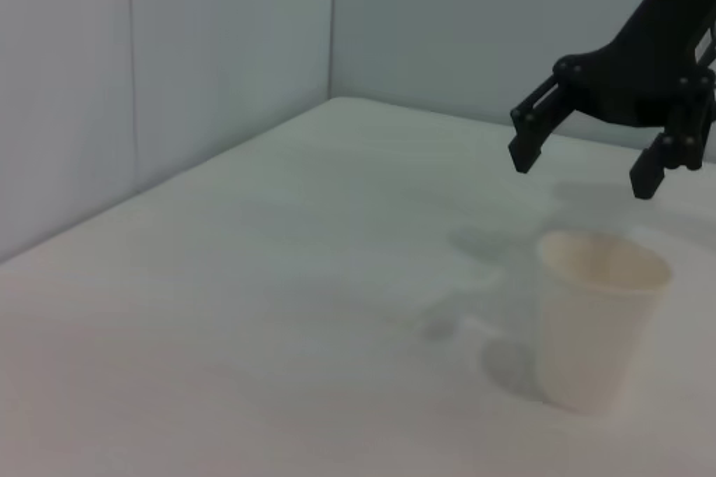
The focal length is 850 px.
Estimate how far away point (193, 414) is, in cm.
43.4
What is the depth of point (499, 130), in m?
0.927
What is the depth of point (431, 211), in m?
0.704
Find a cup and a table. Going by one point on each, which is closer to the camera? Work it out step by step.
Cup: pixel (597, 321), depth ≈ 43.9 cm
Table: pixel (197, 351), depth ≈ 48.6 cm
Depths: 43.9 < 48.6
Answer: cup
